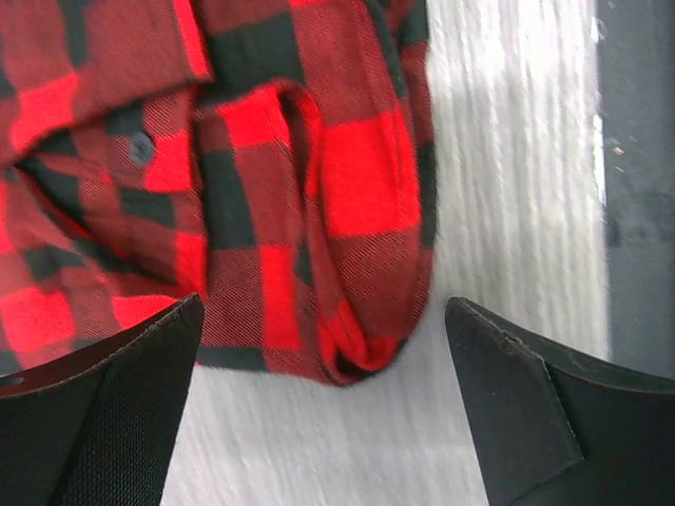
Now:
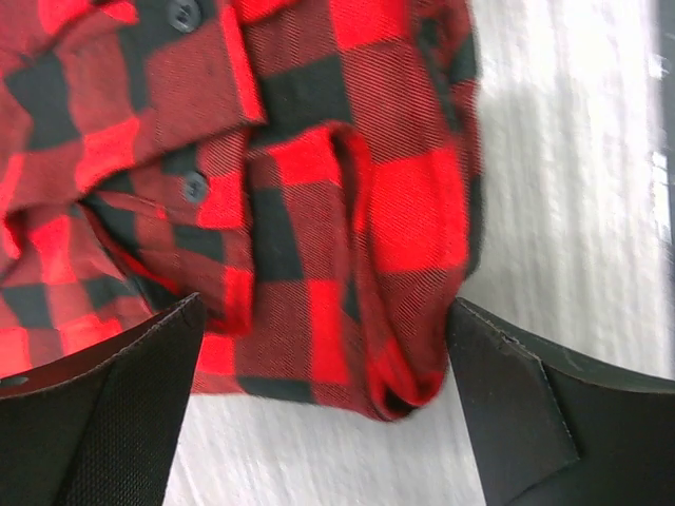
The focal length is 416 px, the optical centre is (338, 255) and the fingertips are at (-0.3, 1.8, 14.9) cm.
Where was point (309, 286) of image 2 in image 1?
[261, 252]
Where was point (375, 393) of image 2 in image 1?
[327, 357]
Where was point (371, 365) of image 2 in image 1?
[324, 329]
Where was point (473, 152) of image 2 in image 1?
[423, 117]
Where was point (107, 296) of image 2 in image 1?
[50, 267]
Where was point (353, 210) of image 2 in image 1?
[305, 173]
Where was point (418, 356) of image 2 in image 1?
[370, 319]
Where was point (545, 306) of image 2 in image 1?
[491, 266]
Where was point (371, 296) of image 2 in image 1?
[325, 261]
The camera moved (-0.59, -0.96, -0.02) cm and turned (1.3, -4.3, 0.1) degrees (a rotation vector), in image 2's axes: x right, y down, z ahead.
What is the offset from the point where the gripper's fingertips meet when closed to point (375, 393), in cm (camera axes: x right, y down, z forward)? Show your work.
Same point in image 1: (327, 357)
Lens distortion: small
With the camera's turn undone = (327, 357) rotated by (-1.3, 4.3, -0.1) degrees = (358, 367)
Disparity in y = 367 - 393 = -26 px
Pixels from centre = 367 - 255 = 112 px
Depth = (focal length · move down - pixels from centre · move ahead) / disparity = (416 · (-0.96) - 112 · (-0.02)) / (-26) = (-399.36 - (-2.24)) / (-26) = -397.12 / (-26) = 15.3 cm
Right of the camera = (x - centre x) · depth / focal length = (375 - 338) · 15.3 / 416 = 1.4 cm
Down from the camera = (y - centre y) · depth / focal length = (393 - 255) · 15.3 / 416 = 5.1 cm
Offset = (right, down, depth) - fingertips = (1.4, 5.1, 15.3) - (-0.3, 1.8, 14.9) = (1.7, 3.3, 0.4) cm
Would the fingertips close on that exact spot? no
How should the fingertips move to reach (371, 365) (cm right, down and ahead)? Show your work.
Same point in image 1: (324, 329)
Lens distortion: small
With the camera's turn undone = (324, 329) rotated by (-1.3, 4.3, -0.1) degrees = (355, 339)
Disparity in y = 339 - 365 = -26 px
Pixels from centre = 339 - 255 = 84 px
Depth = (focal length · move down - pixels from centre · move ahead) / disparity = (416 · (-0.96) - 84 · (-0.02)) / (-26) = (-399.36 - (-1.68)) / (-26) = -397.68 / (-26) = 15.3 cm
Right of the camera = (x - centre x) · depth / focal length = (371 - 338) · 15.3 / 416 = 1.2 cm
Down from the camera = (y - centre y) · depth / focal length = (365 - 255) · 15.3 / 416 = 4.0 cm
Offset = (right, down, depth) - fingertips = (1.2, 4.0, 15.3) - (-0.3, 1.8, 14.9) = (1.5, 2.2, 0.4) cm
Would the fingertips close on that exact spot? maybe
